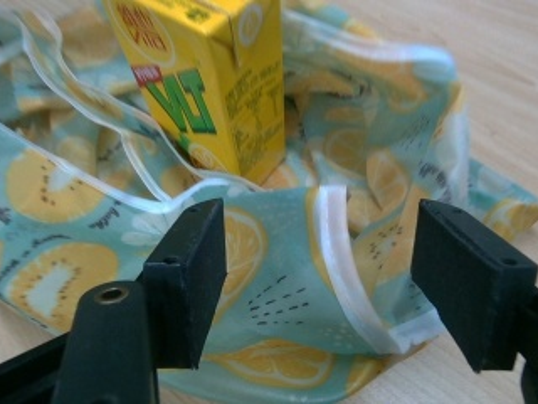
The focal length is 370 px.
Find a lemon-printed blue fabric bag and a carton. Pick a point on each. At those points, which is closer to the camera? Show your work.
Lemon-printed blue fabric bag: pixel (68, 184), depth ≈ 16.3 cm
Carton: pixel (200, 46), depth ≈ 13.3 cm
Compare the depths: 13.3 < 16.3
Closer: carton
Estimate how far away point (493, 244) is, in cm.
7.5
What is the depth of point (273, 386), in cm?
14.8
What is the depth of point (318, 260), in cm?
11.1
